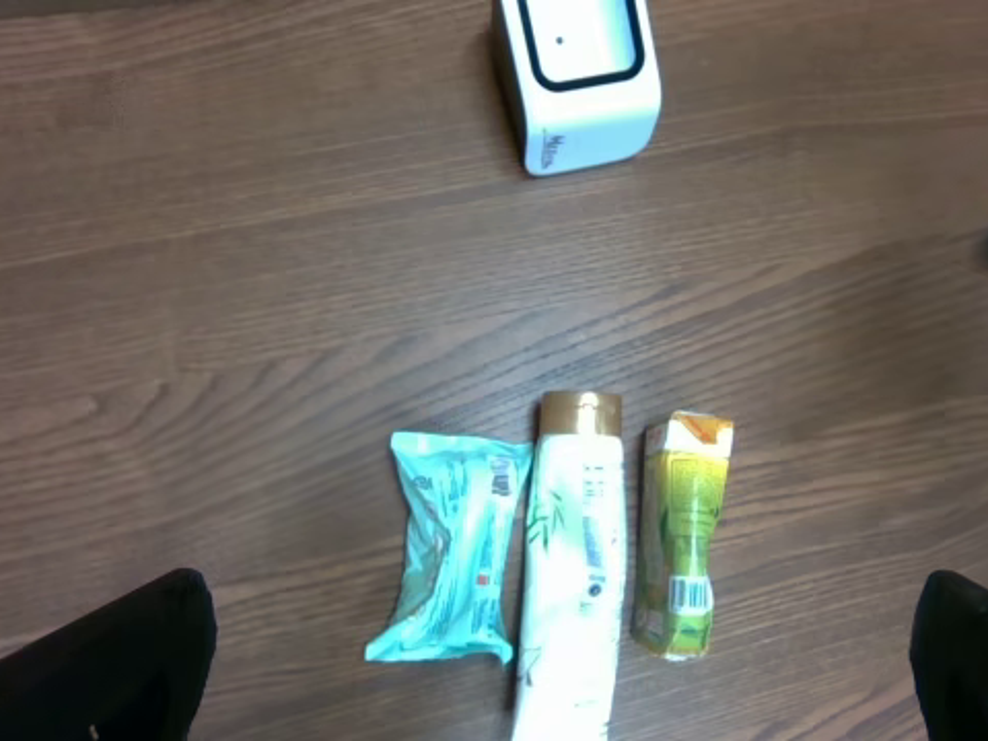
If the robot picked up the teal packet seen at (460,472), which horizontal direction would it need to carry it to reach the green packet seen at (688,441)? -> Right
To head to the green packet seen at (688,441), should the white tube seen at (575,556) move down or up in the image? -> Up
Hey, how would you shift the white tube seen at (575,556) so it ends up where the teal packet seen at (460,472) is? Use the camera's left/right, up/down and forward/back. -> Left: 66 millimeters, then up: 45 millimeters, then forward: 14 millimeters
